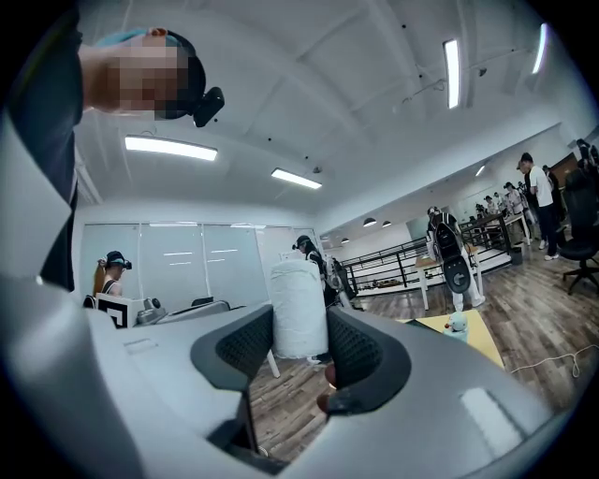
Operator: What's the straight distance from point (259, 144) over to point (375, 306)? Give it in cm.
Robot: 391.3
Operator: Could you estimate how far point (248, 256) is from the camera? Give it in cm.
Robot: 265.8
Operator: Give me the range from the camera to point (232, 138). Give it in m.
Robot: 2.067
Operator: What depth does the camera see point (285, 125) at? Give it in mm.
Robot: 2172
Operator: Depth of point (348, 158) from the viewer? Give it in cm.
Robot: 338.0
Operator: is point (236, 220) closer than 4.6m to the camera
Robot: Yes.
